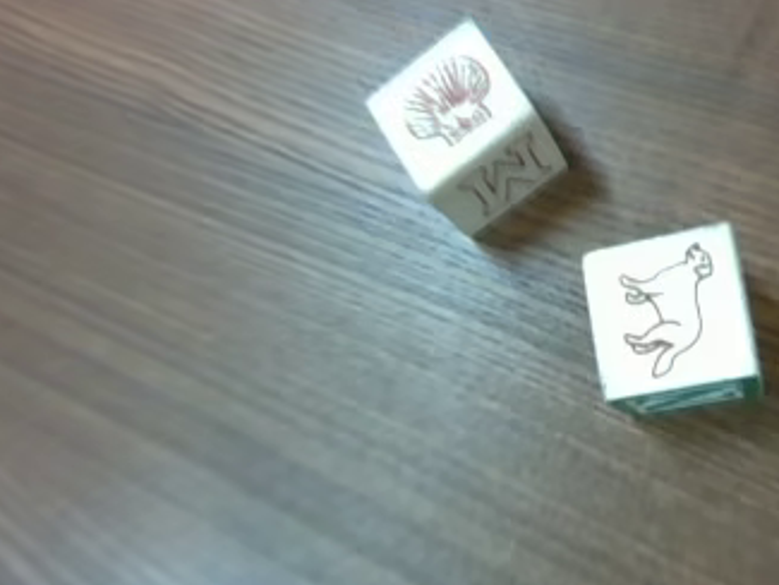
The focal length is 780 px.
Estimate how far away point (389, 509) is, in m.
0.195
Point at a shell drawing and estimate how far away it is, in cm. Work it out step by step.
Pixel: (444, 109)
Edges: (413, 135), (486, 73)
Apparent size = √((486 − 413)² + (135 − 73)²) = 96 px
Actual size ≈ 2.1 cm
Depth = focal length × actual size ÷ apparent size = 780 × 2.1 ÷ 96 = 17.1 cm
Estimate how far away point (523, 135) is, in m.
0.167
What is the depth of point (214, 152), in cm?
22.7
